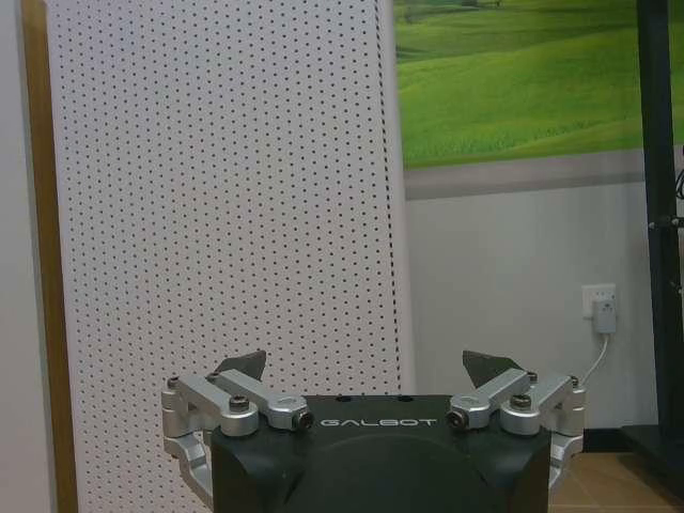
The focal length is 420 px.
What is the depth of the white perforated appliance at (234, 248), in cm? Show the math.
Real size ~ 53.0 cm
Opposite edges: (62, 259), (403, 239)
Size in the image = sqrt((403 - 62)**2 + (259 - 239)**2) = 342 px
Depth = focal length * real size / size in the image = 420 * 53.0 / 342 = 65.1 cm
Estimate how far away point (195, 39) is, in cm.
62.7
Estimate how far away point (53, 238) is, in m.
0.730
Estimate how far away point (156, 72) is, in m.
0.634
